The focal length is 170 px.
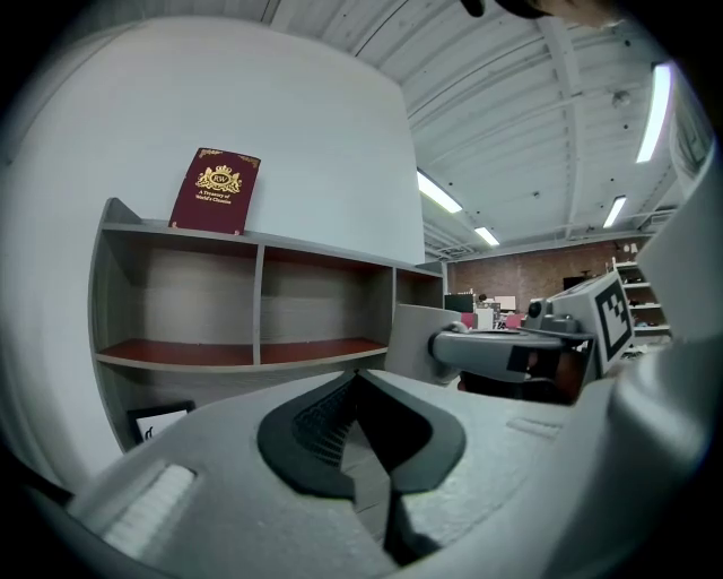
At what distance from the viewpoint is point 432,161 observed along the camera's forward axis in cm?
175.3

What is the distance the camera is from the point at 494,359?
0.326 feet

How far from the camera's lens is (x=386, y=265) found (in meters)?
0.419

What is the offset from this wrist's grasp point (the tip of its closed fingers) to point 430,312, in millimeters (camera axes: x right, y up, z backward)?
(58, 30, -42)

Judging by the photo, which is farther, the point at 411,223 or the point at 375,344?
the point at 411,223

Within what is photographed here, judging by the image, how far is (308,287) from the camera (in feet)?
1.440

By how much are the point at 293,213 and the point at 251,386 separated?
45.0 cm

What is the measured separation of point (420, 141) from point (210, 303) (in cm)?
229.6

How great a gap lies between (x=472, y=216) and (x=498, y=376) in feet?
12.797

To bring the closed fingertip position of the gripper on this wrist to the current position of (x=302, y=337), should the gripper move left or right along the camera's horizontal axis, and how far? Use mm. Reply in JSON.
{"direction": "left", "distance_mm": 158}

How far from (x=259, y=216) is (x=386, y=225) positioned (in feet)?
1.402

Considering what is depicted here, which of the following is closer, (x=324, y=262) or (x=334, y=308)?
(x=324, y=262)

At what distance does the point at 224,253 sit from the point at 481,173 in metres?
2.896

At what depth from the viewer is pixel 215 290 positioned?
1.011 ft

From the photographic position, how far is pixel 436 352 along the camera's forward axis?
0.427 ft

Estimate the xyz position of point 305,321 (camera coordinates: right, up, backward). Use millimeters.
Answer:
(-143, -87, -427)

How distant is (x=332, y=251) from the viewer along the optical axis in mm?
338

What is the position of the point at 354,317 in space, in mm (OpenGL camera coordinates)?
(-19, -88, -511)

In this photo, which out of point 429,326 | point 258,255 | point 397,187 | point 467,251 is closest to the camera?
point 429,326

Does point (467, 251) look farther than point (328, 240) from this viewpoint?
Yes

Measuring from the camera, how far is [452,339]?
0.123 m

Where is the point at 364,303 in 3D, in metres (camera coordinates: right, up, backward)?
(0.012, -0.047, -0.520)

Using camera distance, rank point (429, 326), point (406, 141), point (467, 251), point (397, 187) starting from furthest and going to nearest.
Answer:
point (467, 251)
point (406, 141)
point (397, 187)
point (429, 326)

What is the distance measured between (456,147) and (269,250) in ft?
7.631

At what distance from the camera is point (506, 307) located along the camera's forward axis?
347.4cm

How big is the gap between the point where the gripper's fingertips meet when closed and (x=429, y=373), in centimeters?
7.3

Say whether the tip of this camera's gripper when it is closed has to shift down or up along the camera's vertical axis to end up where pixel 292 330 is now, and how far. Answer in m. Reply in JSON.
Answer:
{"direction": "down", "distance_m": 0.054}
